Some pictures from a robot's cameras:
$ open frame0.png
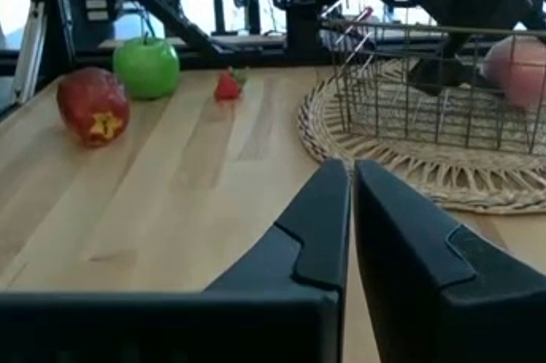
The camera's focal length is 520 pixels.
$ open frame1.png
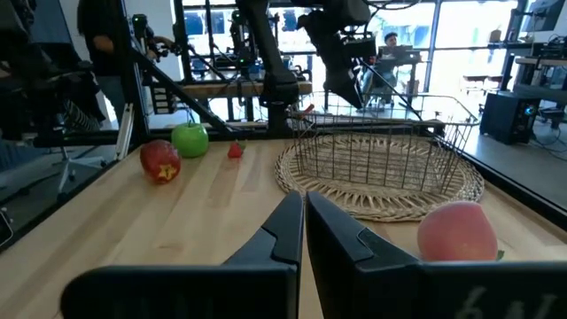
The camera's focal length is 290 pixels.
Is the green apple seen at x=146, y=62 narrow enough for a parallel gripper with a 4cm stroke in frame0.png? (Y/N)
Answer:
N
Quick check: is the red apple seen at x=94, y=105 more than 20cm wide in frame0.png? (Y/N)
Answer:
N
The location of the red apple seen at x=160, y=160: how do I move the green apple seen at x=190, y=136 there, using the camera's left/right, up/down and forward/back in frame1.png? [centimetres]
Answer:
2cm left, 5cm down, 11cm back
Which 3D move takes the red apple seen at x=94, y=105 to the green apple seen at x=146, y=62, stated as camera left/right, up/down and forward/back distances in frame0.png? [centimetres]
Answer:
2cm right, 5cm up, 11cm forward
